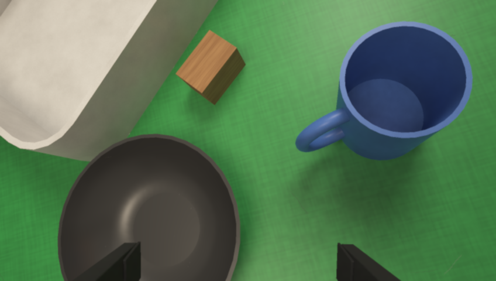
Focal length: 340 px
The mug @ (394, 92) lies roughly 197 mm from the fingertips.
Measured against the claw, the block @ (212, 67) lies left.
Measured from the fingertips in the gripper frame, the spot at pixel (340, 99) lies 64 mm to the right, 76 mm up and 63 mm forward.
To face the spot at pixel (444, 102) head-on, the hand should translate 133 mm to the right and 75 mm up.
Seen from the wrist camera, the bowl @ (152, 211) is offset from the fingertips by 79 mm to the left.
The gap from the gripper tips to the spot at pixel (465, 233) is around 189 mm.
